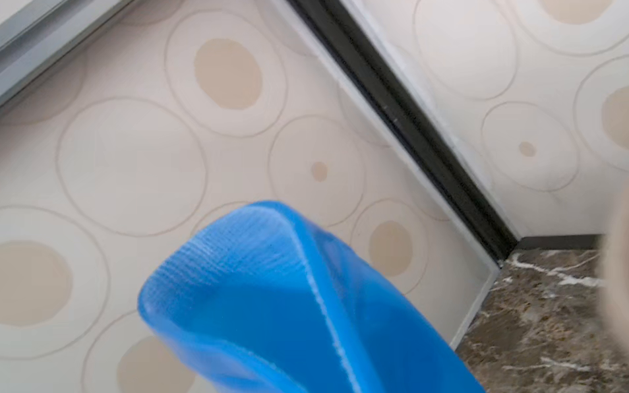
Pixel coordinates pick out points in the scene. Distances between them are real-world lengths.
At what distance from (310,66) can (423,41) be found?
117mm

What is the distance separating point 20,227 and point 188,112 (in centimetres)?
14.8

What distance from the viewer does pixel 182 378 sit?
0.399 meters

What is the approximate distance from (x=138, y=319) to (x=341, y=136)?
24.8 centimetres

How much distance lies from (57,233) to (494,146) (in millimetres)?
390

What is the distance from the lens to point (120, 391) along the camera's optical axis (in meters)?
0.382

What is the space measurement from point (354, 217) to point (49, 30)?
0.275 metres

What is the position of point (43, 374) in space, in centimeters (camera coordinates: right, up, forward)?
(-19.8, -12.8, 36.6)

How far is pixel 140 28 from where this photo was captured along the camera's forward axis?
423 mm

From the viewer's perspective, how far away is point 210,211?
1.396 feet

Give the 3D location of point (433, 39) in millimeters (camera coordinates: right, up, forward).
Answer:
(111, 132, 413)

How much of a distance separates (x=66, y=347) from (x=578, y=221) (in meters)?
0.473

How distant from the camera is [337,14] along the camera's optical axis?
457mm

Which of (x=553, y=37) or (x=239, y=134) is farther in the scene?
(x=239, y=134)

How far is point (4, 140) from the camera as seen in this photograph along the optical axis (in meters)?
0.379

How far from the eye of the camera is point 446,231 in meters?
0.520

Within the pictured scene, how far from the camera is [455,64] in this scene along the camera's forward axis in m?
0.412

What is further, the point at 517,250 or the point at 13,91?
the point at 517,250

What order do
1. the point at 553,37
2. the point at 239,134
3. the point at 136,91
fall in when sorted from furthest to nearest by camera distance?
1. the point at 239,134
2. the point at 136,91
3. the point at 553,37

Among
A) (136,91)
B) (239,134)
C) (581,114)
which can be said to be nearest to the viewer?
(581,114)

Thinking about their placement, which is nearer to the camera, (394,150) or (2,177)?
(2,177)

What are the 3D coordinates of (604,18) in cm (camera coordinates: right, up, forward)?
(20.0, 11.5, 29.1)

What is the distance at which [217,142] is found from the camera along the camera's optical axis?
436 millimetres
